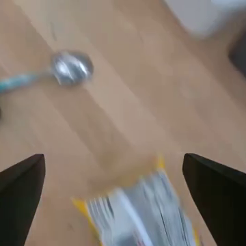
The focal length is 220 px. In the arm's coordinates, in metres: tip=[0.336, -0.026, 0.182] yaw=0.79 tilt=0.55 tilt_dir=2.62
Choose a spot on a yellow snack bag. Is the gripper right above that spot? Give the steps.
Yellow snack bag: at (138, 212)
Going straight down, the gripper lands at: (122, 162)
Gap right in the image ≈ 0.017 m
Gap up in the image ≈ -0.051 m
Image right, in the arm's axes = (cos(yaw), sin(yaw)) = (cos(0.79), sin(0.79)) = (0.704, 0.710)
Image up, in the arm's axes = (-sin(yaw), cos(yaw)) = (-0.710, 0.704)
Move = gap right × image right + gap up × image up = 0.017 × (0.704, 0.710) + (-0.051) × (-0.710, 0.704) = (0.048, -0.024) m
New position = tip + move = (0.336, -0.026) + (0.048, -0.024) = (0.384, -0.050) m
Length of the move = √(0.048² + (-0.024)²) = 0.054 m
Lined up (within 0.02 m)? 0.054 ≥ 0.02, so no
